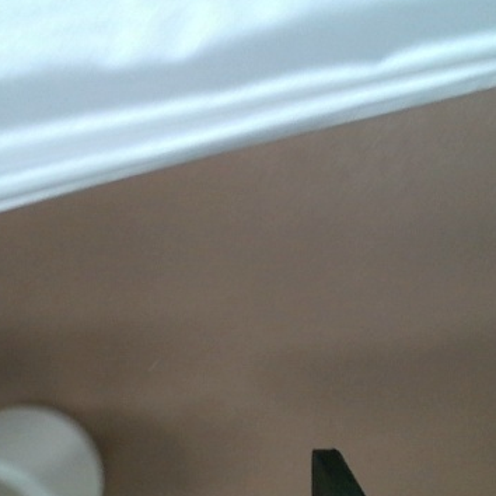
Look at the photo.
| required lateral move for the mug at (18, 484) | left |
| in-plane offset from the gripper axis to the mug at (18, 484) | left 5.7 centimetres / down 3.6 centimetres |
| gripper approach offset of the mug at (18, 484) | 5.0 centimetres |
